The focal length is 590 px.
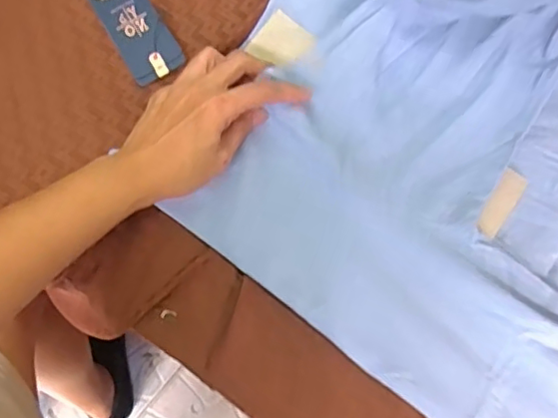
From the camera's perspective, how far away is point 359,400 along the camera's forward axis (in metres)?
0.448

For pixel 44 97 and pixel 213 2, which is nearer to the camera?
pixel 44 97

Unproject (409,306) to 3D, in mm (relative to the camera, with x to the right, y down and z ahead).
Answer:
(95, 73, 464)

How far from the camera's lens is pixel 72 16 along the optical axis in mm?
484

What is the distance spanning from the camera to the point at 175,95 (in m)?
0.443

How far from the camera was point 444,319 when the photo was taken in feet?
1.531

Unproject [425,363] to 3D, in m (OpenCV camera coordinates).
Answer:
(0.104, 0.113, 0.456)

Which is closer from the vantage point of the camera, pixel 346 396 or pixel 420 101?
pixel 346 396

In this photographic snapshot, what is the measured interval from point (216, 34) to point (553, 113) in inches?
11.41

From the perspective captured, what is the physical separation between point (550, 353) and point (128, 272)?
1.040 ft

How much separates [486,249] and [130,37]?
1.096 ft

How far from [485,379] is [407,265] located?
0.097 m

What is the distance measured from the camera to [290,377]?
445mm

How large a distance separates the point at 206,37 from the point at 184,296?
223 millimetres

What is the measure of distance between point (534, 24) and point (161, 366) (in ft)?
2.635

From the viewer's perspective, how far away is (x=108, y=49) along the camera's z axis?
1.577 feet

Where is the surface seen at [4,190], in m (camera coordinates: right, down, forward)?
(-0.218, -0.015, 0.438)

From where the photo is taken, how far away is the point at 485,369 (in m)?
0.466

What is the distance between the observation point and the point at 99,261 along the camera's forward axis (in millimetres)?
430

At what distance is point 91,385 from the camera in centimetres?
83.0

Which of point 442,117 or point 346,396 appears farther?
point 442,117
